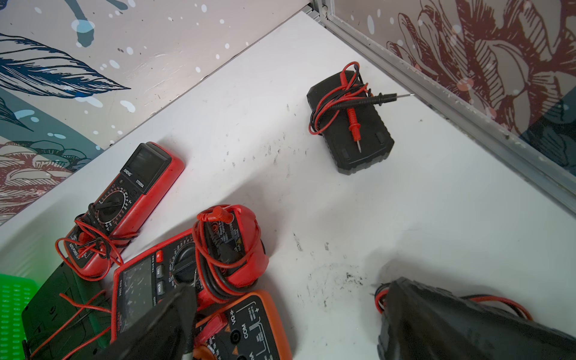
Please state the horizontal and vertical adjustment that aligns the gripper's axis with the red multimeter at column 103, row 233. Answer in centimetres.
Left: 23.6 cm, down: 8.3 cm
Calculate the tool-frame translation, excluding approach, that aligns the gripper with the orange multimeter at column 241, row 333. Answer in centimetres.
Left: 4.5 cm, down: 11.2 cm
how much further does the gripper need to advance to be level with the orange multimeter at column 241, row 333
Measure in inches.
~1.7 in
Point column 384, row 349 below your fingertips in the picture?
Yes
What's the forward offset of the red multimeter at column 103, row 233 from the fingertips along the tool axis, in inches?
~5.3 in
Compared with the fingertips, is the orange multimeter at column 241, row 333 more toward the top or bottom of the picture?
Bottom
